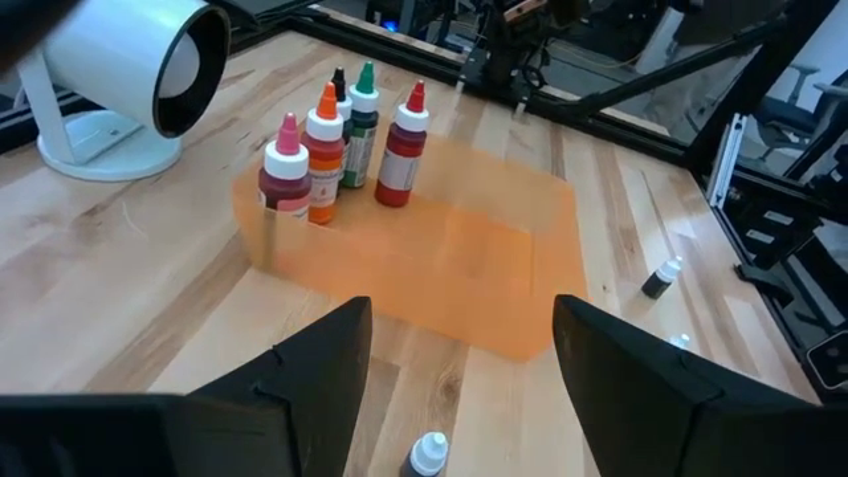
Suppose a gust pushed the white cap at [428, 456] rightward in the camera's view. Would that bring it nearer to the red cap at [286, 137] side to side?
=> no
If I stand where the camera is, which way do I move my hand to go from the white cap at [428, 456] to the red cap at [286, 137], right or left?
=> left
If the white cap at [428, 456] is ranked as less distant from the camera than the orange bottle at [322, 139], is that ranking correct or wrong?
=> correct
